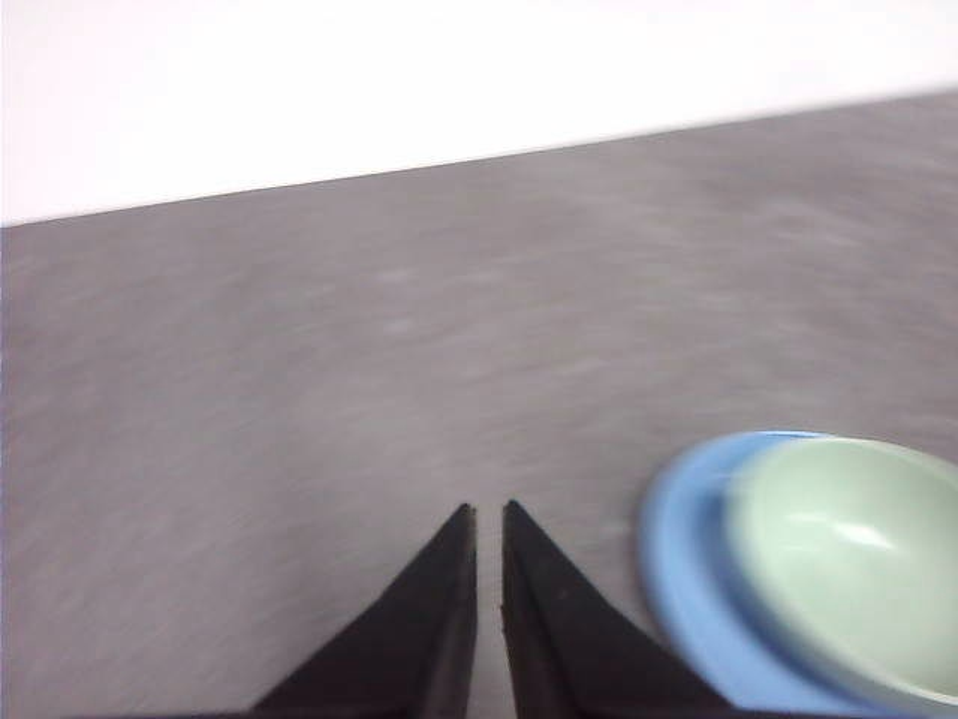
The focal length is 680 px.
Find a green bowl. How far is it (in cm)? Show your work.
Pixel: (843, 525)
Opposite edges: (841, 439), (841, 683)
Apparent span = 683 - 439 = 244 px
Real span ≈ 12.3 cm
Depth = focal length × real span / apparent span = 680 × 12.3 / 244 = 34.3 cm
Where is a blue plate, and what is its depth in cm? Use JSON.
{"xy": [686, 568], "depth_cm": 35.9}
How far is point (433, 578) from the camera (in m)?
0.093
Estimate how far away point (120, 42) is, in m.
0.581
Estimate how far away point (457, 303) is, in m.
0.558
